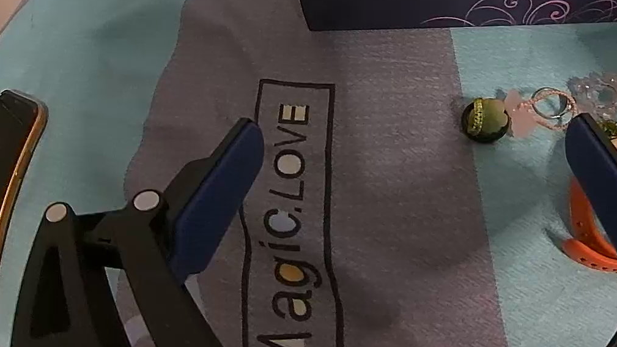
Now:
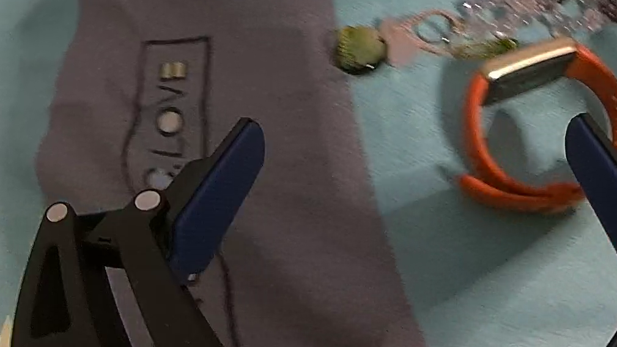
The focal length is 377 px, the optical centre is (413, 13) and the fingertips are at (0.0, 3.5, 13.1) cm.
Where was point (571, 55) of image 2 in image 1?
out of view
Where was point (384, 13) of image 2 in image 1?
[505, 85]
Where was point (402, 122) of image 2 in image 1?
[518, 188]
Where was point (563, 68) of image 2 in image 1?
out of view
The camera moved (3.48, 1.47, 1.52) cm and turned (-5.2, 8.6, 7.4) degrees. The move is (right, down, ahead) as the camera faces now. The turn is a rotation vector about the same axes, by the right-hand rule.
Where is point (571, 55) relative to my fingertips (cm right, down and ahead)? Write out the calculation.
Same point in image 1: out of view, so can't triangulate
Depth ~ 13.7 cm
Right of the camera ~ 6.2 cm
Down from the camera ~ 1.6 cm
Offset = (right, down, depth) - fingertips = (6.2, 1.6, 13.7) - (0.0, 3.5, 13.1) = (6.2, -1.9, 0.6) cm
Between the fingers? no
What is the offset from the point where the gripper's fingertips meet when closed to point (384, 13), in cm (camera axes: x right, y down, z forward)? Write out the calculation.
Same point in image 1: (505, 85)
Lens distortion: small
With the camera's turn undone = (505, 85) rotated by (5.2, -8.6, -7.4) degrees = (452, 40)
Shift in x = 452 - 384 = 68 px
Pixels from centre = 452 - 413 = 39 px
Depth = (focal length * move right - pixels from centre * move ahead) / shift = (377 * 3.48 - 39 * 1.52) / 68 = (1311.96 - 59.28) / 68 = 1252.68 / 68 = 18.4 cm
Right of the camera = (x - centre x) * depth / focal length = (384 - 413) * 18.4 / 377 = -1.4 cm
Down from the camera = (y - centre y) * depth / focal length = (13 - 13) * 18.4 / 377 = 0.0 cm
Offset = (right, down, depth) - fingertips = (-1.4, 0.0, 18.4) - (0.0, 3.5, 13.1) = (-1.4, -3.5, 5.3) cm
Between the fingers? no
